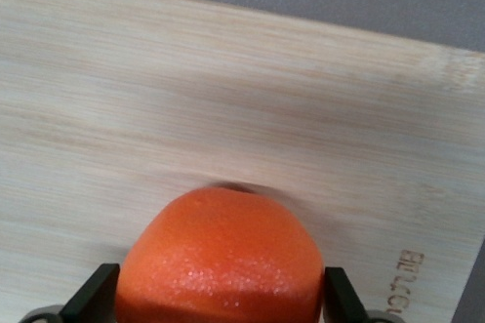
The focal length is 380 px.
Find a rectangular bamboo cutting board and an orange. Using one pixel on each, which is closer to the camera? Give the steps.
Rectangular bamboo cutting board: at (90, 101), depth ~ 15.5 cm
Orange: at (220, 282), depth ~ 11.5 cm
Comparison: 11.5 < 15.5
Closer: orange
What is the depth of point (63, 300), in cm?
18.3
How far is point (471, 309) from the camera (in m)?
0.181
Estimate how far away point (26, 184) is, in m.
0.167
